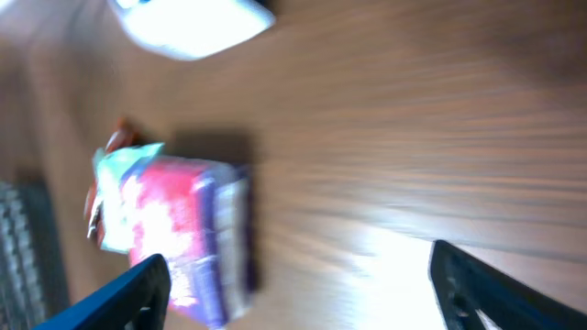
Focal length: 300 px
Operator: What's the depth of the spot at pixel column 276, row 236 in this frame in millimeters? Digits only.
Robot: 252
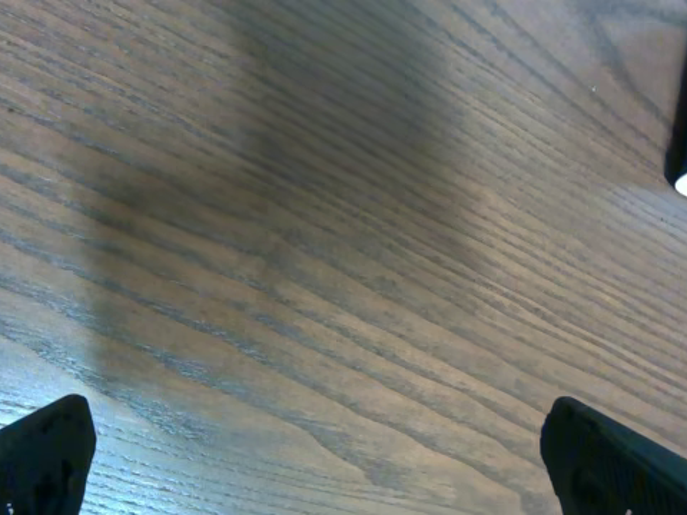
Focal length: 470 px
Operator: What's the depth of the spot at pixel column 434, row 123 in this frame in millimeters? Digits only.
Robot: 205
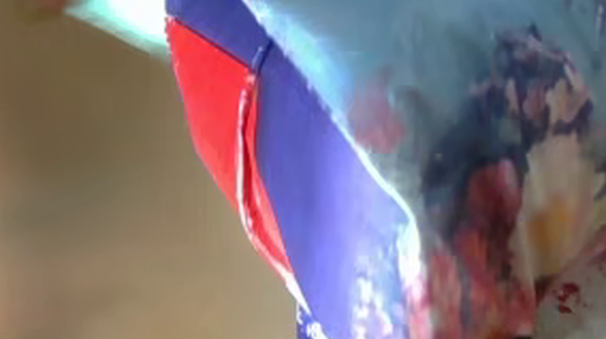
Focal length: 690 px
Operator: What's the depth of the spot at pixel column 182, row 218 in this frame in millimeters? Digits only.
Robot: 344
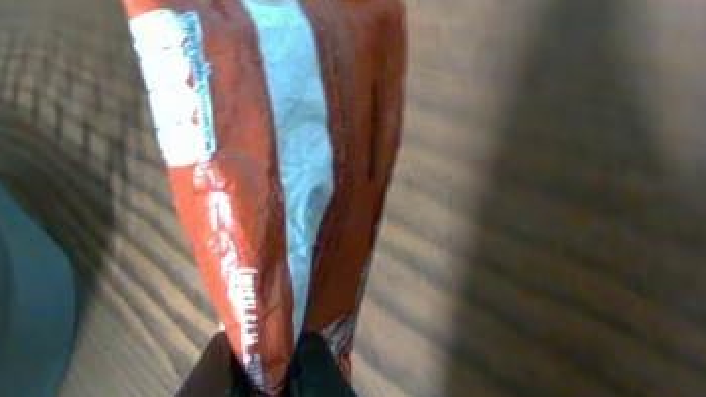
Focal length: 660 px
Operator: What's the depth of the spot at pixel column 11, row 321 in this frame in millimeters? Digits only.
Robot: 225
